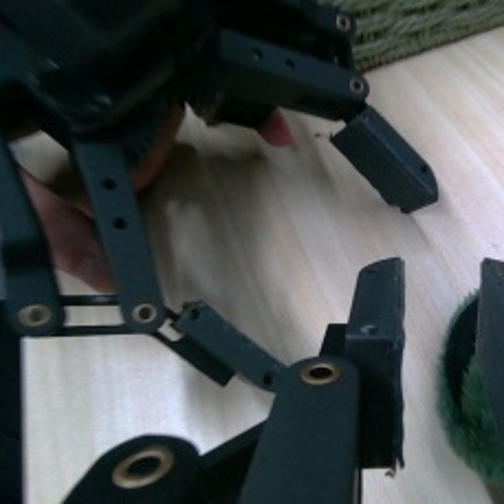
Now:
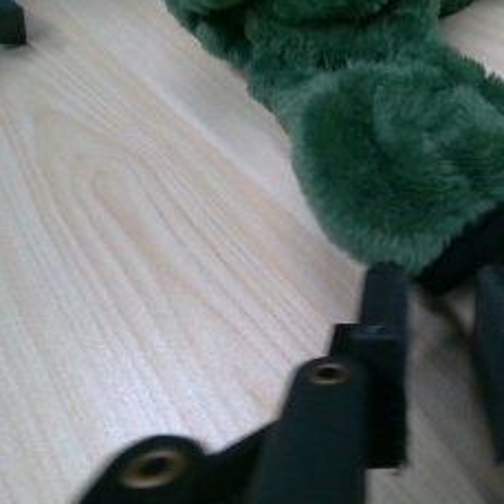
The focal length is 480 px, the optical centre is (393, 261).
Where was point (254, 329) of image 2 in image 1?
out of view
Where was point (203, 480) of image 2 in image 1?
on the gripper
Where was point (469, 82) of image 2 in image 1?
out of view
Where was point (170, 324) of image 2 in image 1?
out of view
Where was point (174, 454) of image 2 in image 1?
on the gripper
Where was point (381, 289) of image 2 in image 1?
on the gripper
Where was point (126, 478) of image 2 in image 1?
on the gripper
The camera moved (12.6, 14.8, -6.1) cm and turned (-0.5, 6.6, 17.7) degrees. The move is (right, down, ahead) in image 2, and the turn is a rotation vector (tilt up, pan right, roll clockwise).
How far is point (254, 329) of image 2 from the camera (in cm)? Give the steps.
In image 1: out of view, so can't triangulate
Depth by eye ≈ 12.6 cm
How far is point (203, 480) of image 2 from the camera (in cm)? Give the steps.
In image 1: it moves with the camera, so can't triangulate
Depth by eye ≈ 5.6 cm
